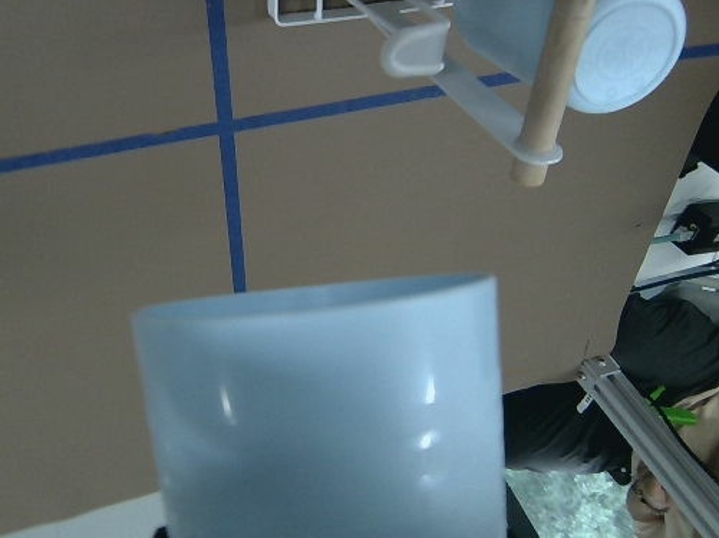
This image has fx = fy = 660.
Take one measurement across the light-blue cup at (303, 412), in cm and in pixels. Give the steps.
True size ≈ 6.0 cm
Edges: (149, 418), (500, 405)
Size in the image = √((500 - 149)² + (418 - 405)²) = 351 px
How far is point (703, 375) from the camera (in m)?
1.460
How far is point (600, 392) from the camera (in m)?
0.699
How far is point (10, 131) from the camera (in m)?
0.381
